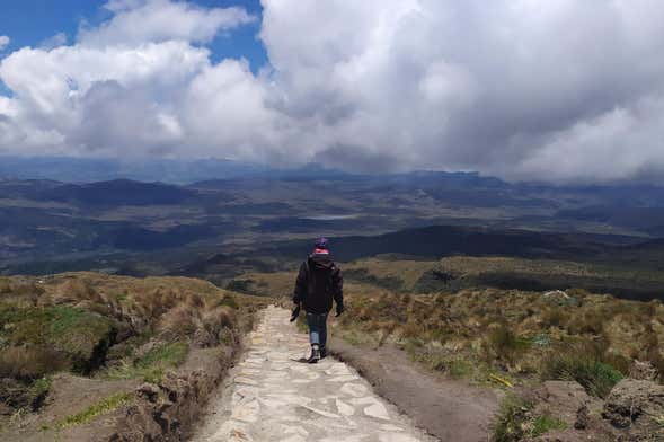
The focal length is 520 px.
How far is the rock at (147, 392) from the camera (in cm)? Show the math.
Endpoints: (137, 387), (158, 396)
Actual size ≈ 31.5 cm
Size in the image = sqrt((158 - 137)^2 + (396 - 387)^2) = 23 px
Depth = focal length * actual size / size in the image = 520 * 31.5 / 23 = 712.2 cm
